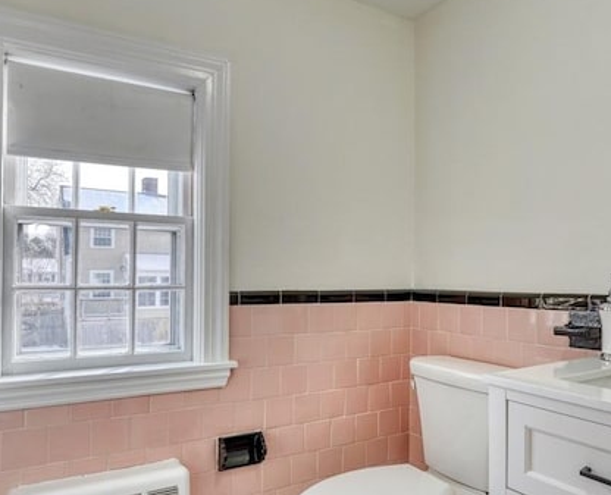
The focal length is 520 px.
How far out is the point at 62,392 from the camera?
66.2 inches

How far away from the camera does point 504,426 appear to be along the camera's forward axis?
47.9 inches

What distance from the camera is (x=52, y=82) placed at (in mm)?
1786

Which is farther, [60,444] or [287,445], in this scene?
[287,445]

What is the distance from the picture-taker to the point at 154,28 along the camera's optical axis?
188 cm

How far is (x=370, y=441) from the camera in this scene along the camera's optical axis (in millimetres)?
2180

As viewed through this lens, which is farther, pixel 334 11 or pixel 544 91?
pixel 334 11

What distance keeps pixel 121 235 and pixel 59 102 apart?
0.46 m

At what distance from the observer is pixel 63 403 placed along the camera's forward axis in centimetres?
169

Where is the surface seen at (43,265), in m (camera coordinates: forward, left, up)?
(1.78, 0.82, -0.06)

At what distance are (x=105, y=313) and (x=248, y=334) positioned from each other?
489mm

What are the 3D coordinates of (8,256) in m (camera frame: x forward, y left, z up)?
(1.72, 0.90, -0.03)

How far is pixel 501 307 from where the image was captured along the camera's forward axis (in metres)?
1.84

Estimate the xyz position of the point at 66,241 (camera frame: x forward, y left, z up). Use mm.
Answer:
(1809, 766, 16)

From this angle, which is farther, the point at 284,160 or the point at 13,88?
the point at 284,160

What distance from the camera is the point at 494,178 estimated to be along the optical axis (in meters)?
1.92

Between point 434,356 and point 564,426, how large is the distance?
103 cm

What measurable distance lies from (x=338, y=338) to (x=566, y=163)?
109cm

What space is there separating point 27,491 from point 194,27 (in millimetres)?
1586

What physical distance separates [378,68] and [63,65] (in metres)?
1.22

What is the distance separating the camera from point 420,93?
2.34 m
